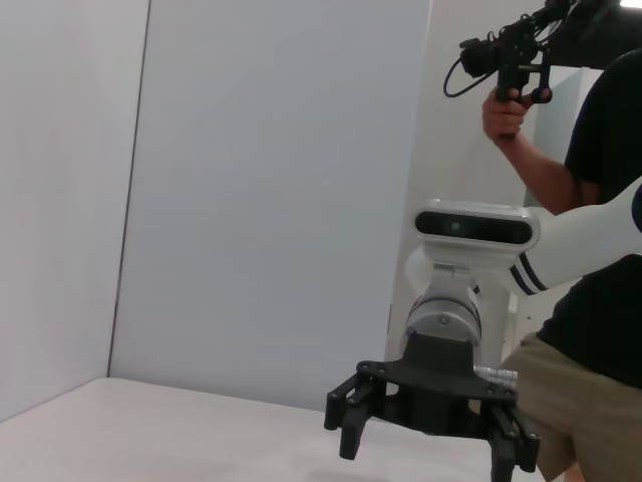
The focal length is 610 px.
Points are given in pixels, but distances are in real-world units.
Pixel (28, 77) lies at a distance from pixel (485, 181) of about 1.60 m.
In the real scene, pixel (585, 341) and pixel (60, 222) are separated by 0.76 m, point to point.
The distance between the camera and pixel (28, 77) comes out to 0.66 m.
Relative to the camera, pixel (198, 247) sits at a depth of 0.86 m.
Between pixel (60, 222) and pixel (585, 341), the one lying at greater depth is pixel (585, 341).
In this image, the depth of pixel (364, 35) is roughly 0.85 m.
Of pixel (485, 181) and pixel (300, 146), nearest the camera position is pixel (300, 146).
